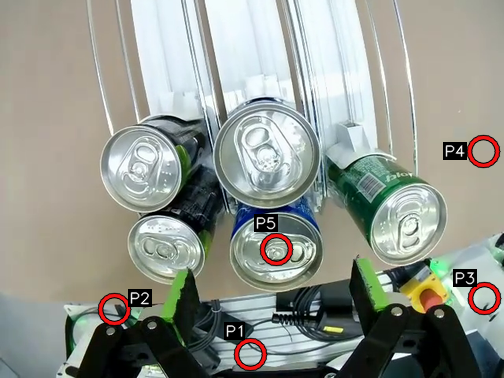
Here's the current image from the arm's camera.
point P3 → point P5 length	49.7 cm.
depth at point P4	26.5 cm.
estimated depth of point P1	57.9 cm.
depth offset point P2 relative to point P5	38.4 cm.
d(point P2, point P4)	70.9 cm.
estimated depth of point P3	36.9 cm.
